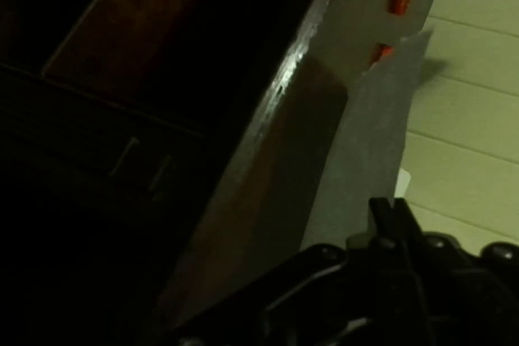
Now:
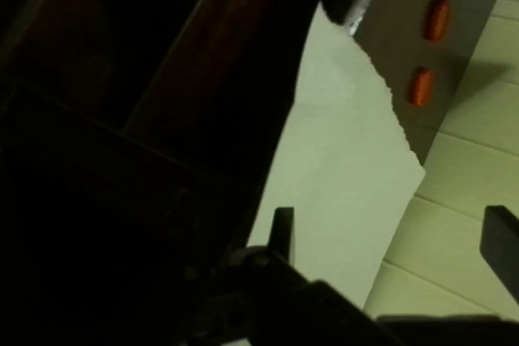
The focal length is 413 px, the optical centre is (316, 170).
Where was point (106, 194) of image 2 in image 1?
[16, 159]
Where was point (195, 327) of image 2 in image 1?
on the gripper
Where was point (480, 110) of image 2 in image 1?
[422, 104]
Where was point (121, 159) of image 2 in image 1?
[39, 112]
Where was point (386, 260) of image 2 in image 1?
hidden
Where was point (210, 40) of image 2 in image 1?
out of view
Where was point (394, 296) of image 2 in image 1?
hidden
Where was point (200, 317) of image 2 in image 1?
on the gripper
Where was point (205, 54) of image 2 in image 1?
out of view
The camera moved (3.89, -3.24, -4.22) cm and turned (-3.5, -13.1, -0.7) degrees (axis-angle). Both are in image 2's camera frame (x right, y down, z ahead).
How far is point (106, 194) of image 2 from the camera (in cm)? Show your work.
In image 1: (16, 159)
Lens distortion: small
Without the rotation = (16, 159) rotated by (3.5, 13.1, 0.7) degrees = (141, 134)
Parallax in y = 134 - 194 = -60 px
Pixels from centre = 134 - 170 = -36 px
Depth = (focal length * move down - pixels from centre * move ahead) / parallax = (413 * (-3.24) - (-36) * (-4.22)) / (-60) = (-1338.12 - 151.92) / (-60) = -1490.04 / (-60) = 24.8 cm
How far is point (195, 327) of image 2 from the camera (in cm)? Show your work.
In image 1: it moves with the camera, so can't triangulate
Depth ~ 9.5 cm
